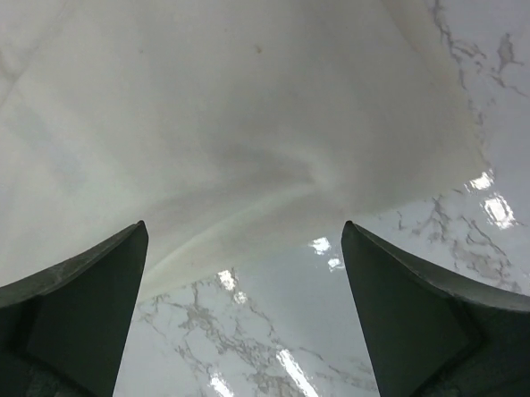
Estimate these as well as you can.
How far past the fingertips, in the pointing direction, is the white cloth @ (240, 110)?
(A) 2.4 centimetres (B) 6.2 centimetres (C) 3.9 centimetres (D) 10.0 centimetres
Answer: (B)
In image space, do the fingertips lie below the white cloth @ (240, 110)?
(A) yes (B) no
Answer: (A)
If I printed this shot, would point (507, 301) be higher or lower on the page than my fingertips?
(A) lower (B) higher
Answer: (A)
